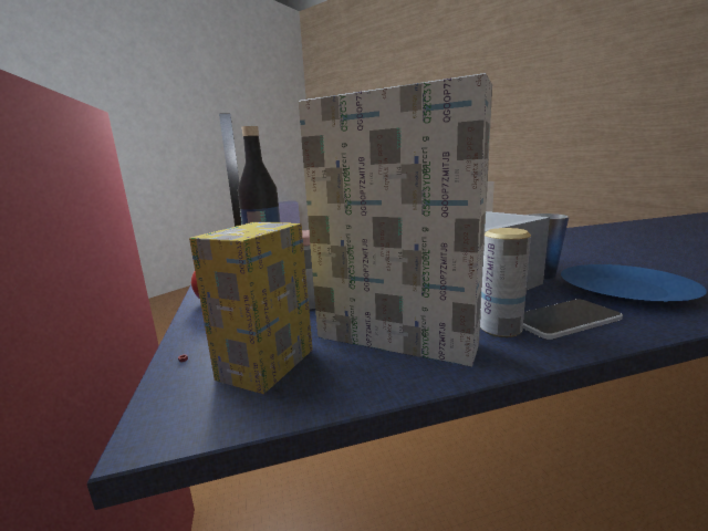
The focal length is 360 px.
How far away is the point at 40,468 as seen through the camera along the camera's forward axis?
407 mm

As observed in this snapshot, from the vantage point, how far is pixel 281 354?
1.272 feet

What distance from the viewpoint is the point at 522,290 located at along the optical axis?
439 mm

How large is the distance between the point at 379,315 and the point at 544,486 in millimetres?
1002

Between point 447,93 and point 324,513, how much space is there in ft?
3.592

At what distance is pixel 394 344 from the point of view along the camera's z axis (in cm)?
43.1

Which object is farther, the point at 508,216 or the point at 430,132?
the point at 508,216

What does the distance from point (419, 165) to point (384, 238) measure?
0.087 metres

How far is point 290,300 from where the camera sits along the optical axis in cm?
39.6

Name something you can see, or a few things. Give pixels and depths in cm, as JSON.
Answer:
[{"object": "plate", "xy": [633, 283], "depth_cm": 60.9}, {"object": "box", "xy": [399, 215], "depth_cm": 38.5}, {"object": "phone", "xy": [568, 319], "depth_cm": 48.0}]

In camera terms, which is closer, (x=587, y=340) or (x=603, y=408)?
(x=587, y=340)

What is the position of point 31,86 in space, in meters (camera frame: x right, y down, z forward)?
(-0.435, -0.241, 0.480)

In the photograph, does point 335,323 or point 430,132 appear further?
point 335,323

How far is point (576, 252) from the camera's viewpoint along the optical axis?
0.832 meters

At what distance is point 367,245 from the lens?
0.411 m

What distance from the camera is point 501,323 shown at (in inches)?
17.64

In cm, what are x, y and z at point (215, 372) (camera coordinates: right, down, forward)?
(-15.1, 11.6, 38.8)

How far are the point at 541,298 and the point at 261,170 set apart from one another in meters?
0.544
